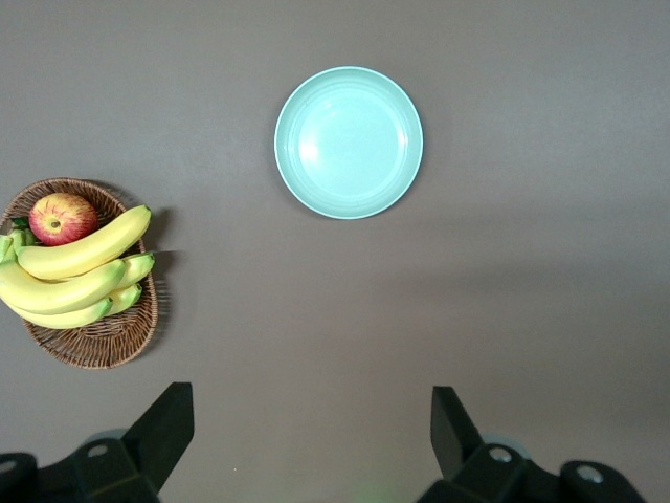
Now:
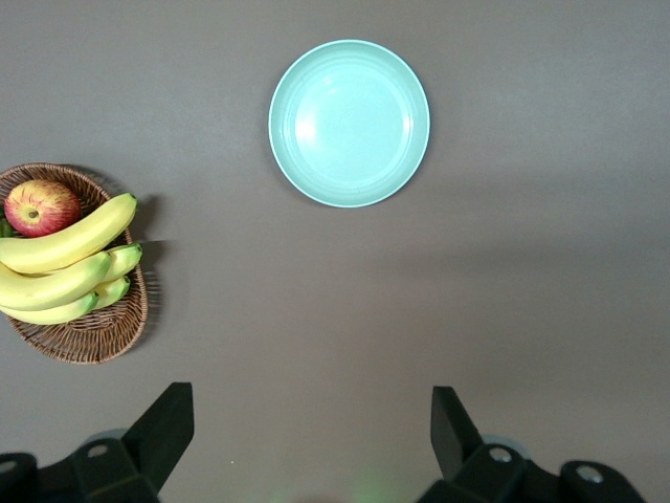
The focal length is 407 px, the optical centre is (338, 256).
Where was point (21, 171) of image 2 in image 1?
[45, 185]
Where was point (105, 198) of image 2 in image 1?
[121, 210]
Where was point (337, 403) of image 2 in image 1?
[338, 410]
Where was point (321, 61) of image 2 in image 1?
[323, 85]
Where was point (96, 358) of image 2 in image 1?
[107, 364]
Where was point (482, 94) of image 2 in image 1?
[470, 115]
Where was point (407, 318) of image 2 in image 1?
[404, 325]
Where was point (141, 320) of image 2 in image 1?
[151, 326]
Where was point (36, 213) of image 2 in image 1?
[58, 223]
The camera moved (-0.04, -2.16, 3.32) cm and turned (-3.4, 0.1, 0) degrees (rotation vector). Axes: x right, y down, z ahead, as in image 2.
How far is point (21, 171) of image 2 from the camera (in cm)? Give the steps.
Match in image 1: (45, 185)
Lens distortion: small
With the camera's turn undone = (45, 185) rotated by (3.4, -0.1, 0) degrees = (40, 160)
Disparity in x = 40 - 21 = 19 px
Pixels from centre = 40 - 338 = -298 px
Depth = (focal length × move right - pixels from centre × move ahead) / disparity = (407 × (-0.04) - (-298) × 3.32) / 19 = (-16.28 - (-989.36)) / 19 = 973.08 / 19 = 51.2 cm
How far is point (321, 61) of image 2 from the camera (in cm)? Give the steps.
Match in image 1: (323, 85)
Lens distortion: small
With the camera's turn undone = (323, 85) rotated by (3.4, -0.1, 0) degrees = (322, 56)
Disparity in y = 56 - 61 = -5 px, too small to triangulate
Estimated depth ≈ 49.2 cm
